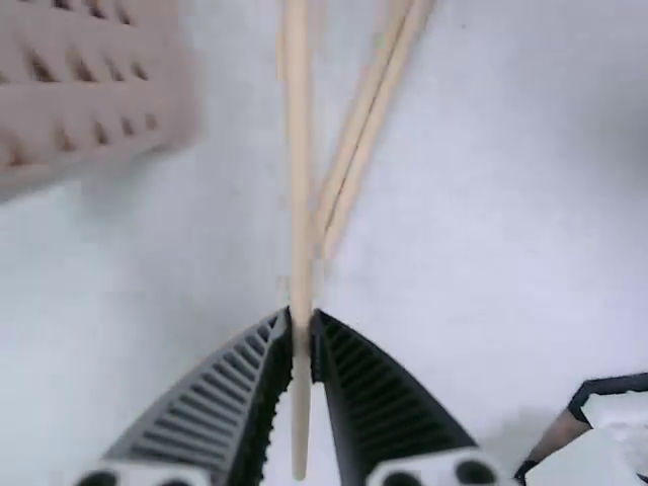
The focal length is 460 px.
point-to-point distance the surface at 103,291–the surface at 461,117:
16.7 cm
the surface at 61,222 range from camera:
19.5 cm
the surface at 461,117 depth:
16.8 cm
